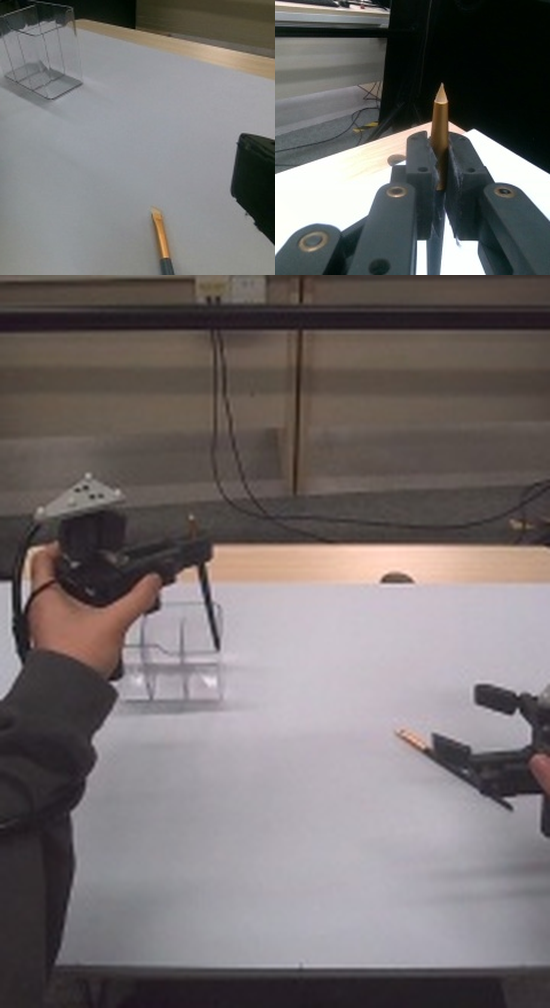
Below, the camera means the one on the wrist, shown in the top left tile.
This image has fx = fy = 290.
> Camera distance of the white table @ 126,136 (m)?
0.295 m
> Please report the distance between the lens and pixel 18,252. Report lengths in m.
0.195 m
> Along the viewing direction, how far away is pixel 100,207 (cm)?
22.6 cm
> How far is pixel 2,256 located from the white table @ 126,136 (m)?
0.158 m
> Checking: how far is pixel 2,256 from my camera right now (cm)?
19.2 cm
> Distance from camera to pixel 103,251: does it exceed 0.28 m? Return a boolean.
False
